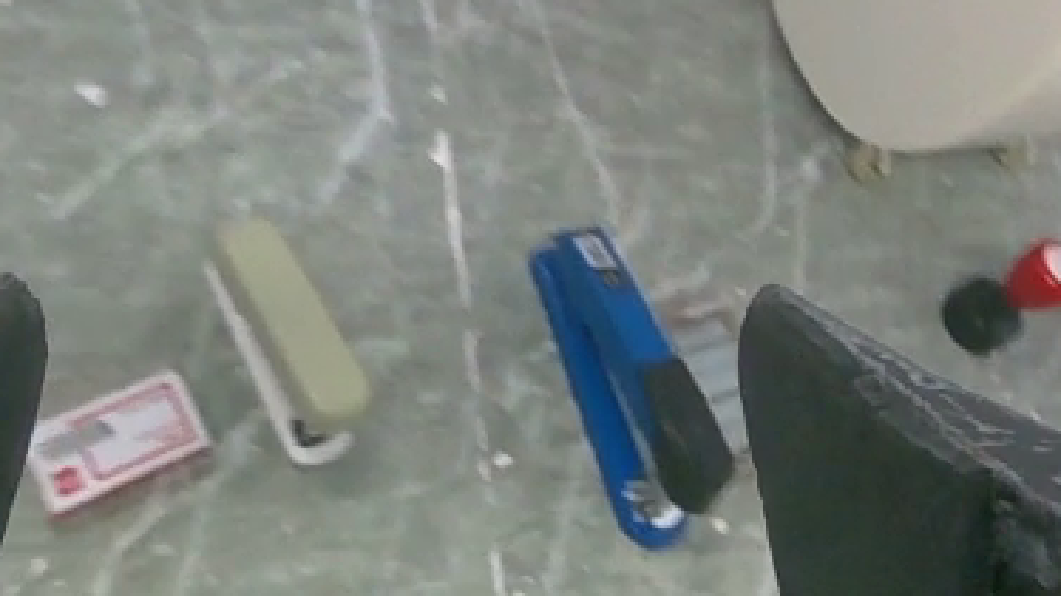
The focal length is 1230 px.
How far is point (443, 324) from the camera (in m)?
0.589
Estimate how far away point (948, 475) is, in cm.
8.7
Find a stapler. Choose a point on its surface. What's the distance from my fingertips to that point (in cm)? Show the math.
Where the fingertips would meet: pixel (386, 299), depth ~ 14.9 cm
Stapler: pixel (662, 447), depth ~ 53.8 cm
Forward = object depth - fingertip depth = 53.8 - 14.9 = 38.9 cm
Right of the fingertips ~ 10.5 cm
Down from the fingertips ~ 11.1 cm
Total distance = sqrt(forward**2 + right**2 + down**2) = sqrt(38.9**2 + 10.5**2 + 11.1**2) = 41.8 cm
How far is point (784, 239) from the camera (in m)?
0.690
